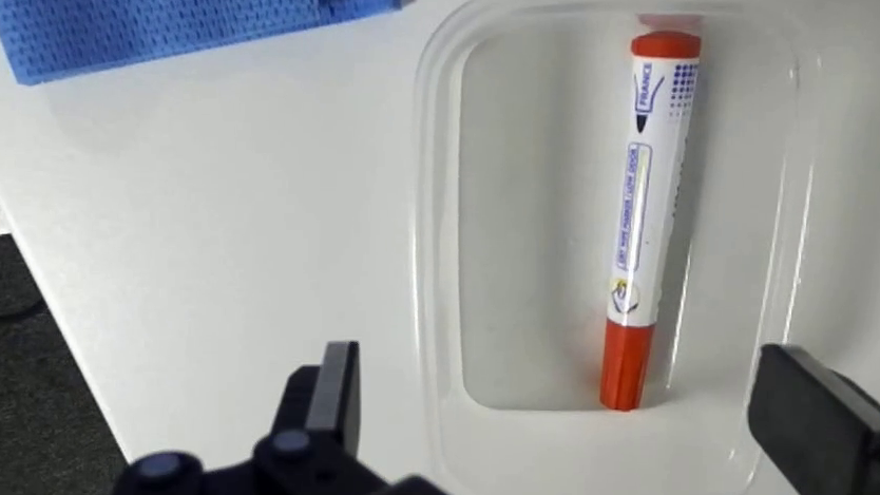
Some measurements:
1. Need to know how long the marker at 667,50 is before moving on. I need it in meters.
~0.138 meters
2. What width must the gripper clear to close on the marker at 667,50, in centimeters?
~1.9 centimeters
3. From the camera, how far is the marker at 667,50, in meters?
~0.248 meters
